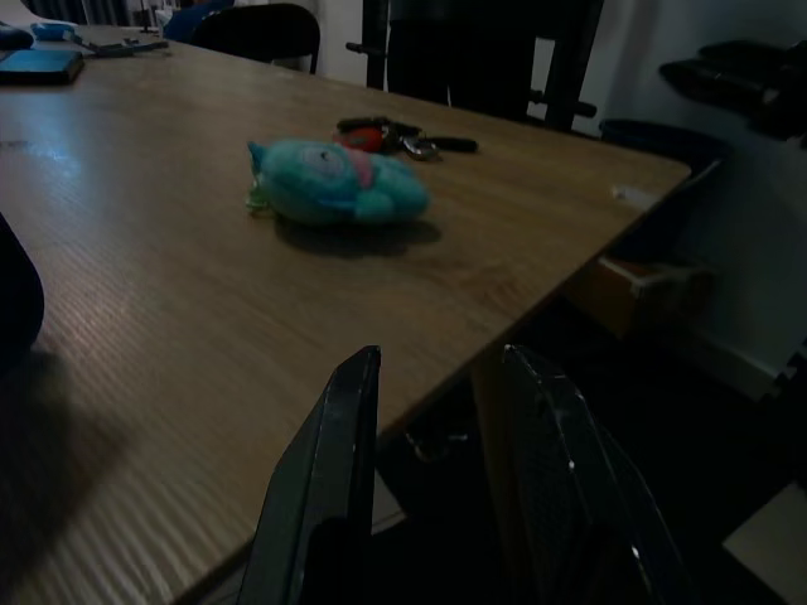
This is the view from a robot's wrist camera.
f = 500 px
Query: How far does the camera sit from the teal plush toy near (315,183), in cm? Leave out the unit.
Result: 27.7
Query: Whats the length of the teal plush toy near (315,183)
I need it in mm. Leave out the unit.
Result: 98
